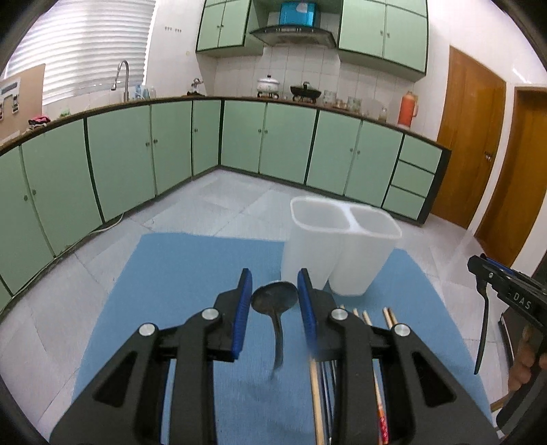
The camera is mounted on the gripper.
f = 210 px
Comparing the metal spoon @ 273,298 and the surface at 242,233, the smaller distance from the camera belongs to the metal spoon @ 273,298.
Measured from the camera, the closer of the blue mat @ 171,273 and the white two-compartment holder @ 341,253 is the white two-compartment holder.
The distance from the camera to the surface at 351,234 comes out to 0.23 m.
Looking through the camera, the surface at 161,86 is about 1.51 m away.
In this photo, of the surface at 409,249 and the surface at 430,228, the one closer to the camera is the surface at 409,249.
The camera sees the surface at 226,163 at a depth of 2.12 m.
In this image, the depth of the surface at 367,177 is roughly 1.63 m.
